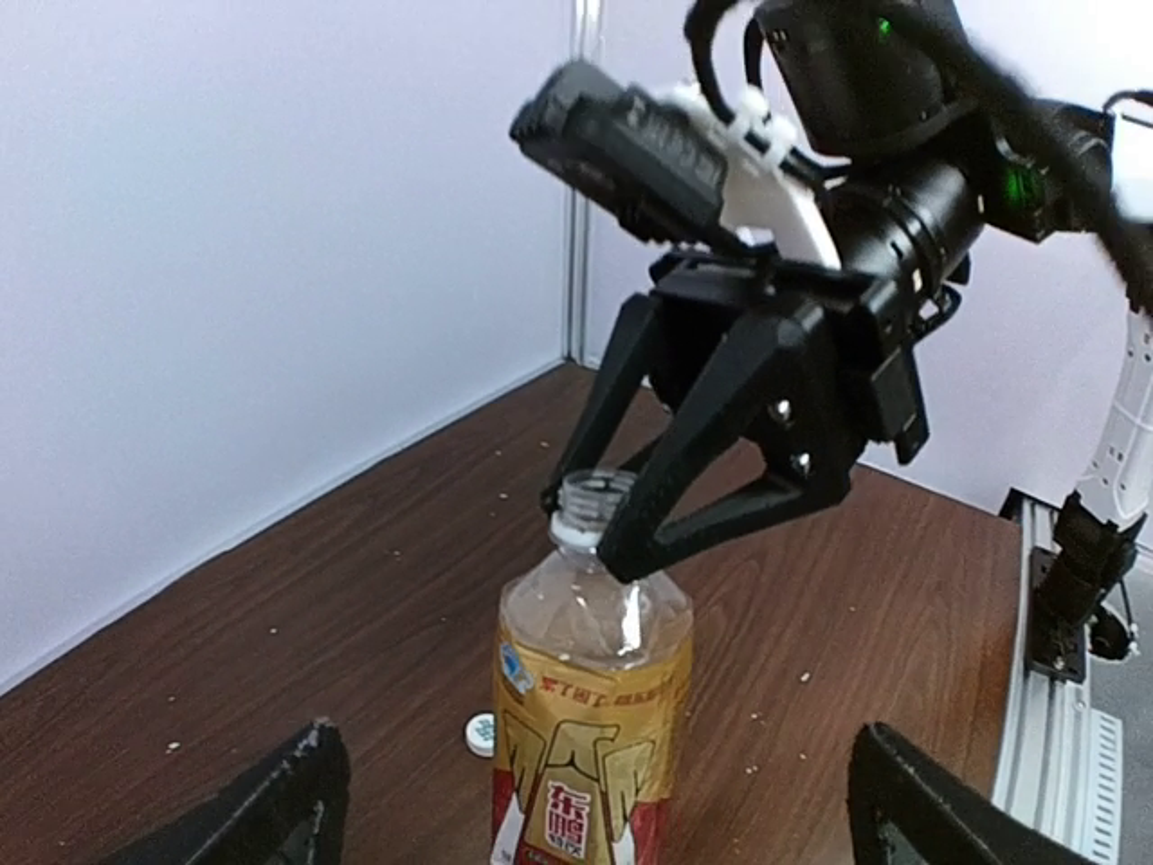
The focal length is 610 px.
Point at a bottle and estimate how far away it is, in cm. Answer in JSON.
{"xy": [595, 649], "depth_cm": 16.8}
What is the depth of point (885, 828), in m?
0.074
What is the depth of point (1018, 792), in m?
0.335
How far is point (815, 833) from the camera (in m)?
0.333
